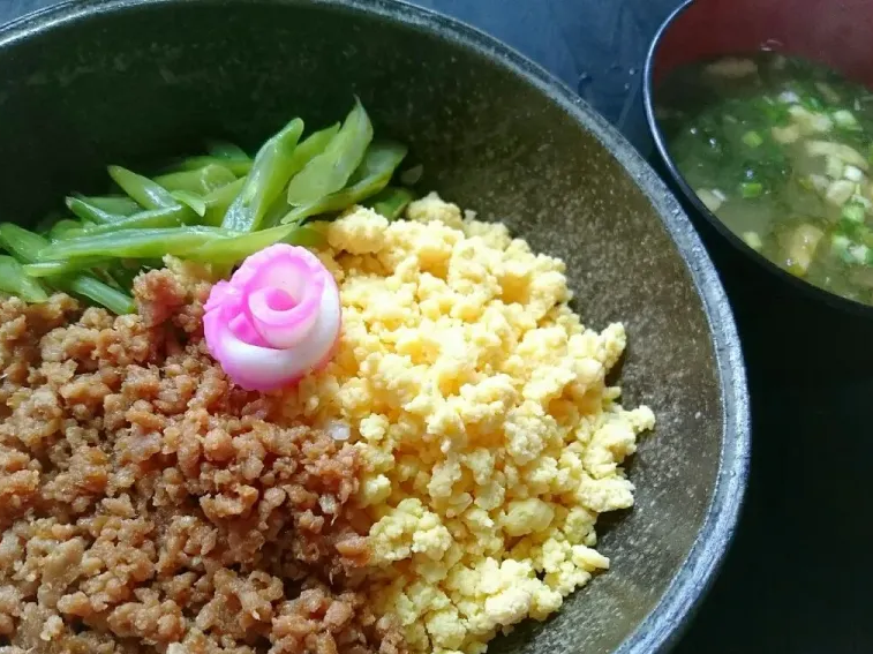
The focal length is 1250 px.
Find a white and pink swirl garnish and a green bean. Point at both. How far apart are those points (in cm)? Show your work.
White and pink swirl garnish: at (273, 318), depth: about 26.3 cm
Green bean: at (170, 243), depth: about 28.6 cm
Gap in the image plane: about 3.2 cm
Depth gap = 28.6 - 26.3 = 2.3 cm
Straight-line distance = sqrt(gap in the image plane^2 + depth gap^2) = sqrt(3.2^2 + 2.3^2) = 3.9 cm
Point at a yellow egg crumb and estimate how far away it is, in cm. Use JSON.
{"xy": [469, 426], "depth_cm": 26.9}
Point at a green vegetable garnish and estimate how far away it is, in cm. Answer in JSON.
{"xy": [195, 213], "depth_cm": 29.9}
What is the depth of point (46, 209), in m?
0.314
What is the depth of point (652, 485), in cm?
28.1
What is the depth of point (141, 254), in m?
0.287
